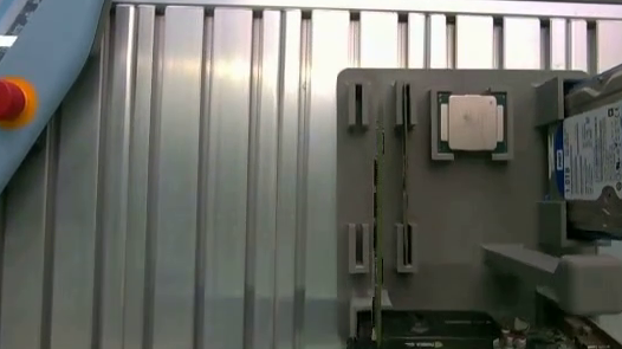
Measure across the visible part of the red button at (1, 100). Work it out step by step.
Real span ≈ 2.7 cm
Endpoints: (1, 79), (1, 120)
Span in the image = 120 - 79 = 41 px
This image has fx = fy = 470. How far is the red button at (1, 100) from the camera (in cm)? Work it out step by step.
Distance from the camera = focal length · real span / span in the image = 470 · 2.7 / 41 = 31.0 cm
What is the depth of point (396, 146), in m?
0.370
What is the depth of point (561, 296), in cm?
24.3
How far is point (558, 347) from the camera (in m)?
0.307
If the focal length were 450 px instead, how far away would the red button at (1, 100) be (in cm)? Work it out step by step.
Distance from the camera = focal length · real span / span in the image = 450 · 2.7 / 41 = 29.6 cm
